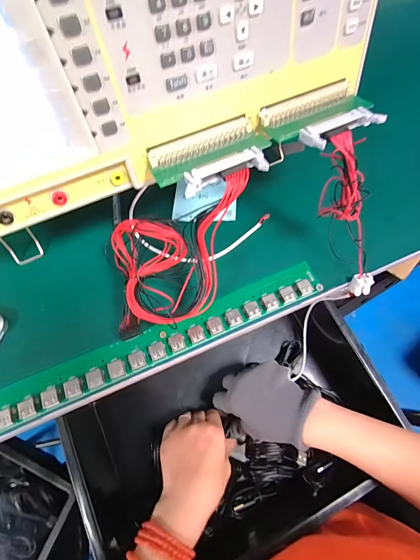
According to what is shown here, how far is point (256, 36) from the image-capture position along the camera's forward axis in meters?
0.222

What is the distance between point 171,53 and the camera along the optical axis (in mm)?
208

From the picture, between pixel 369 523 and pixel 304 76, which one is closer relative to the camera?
pixel 304 76

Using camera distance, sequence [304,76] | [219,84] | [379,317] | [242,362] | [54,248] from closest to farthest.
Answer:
1. [219,84]
2. [304,76]
3. [54,248]
4. [242,362]
5. [379,317]

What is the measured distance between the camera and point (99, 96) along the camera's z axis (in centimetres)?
20.8

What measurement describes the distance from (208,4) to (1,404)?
0.354 m

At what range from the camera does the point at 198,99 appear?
0.237 meters

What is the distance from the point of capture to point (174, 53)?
0.208 metres

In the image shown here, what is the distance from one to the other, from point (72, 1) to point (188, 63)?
7.7cm

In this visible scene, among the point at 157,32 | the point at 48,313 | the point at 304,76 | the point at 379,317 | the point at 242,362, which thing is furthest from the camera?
the point at 379,317

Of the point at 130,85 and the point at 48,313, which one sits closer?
the point at 130,85

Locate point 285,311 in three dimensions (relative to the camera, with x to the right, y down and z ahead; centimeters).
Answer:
(7.7, 3.3, 31.2)

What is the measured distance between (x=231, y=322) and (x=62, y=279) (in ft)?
0.620

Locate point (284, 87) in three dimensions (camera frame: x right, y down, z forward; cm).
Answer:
(6.4, -16.5, 25.9)

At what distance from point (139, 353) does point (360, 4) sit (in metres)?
0.344

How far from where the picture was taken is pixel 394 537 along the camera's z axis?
334mm

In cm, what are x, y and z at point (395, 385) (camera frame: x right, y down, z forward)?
(69.3, 39.4, 114.2)

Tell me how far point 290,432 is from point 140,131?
0.326 metres

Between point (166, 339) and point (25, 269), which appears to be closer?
point (166, 339)

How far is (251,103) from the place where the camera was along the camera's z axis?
0.258 meters

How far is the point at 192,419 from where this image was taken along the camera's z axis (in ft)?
1.262

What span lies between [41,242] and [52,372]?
150 mm

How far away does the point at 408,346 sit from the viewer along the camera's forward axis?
3.594 ft
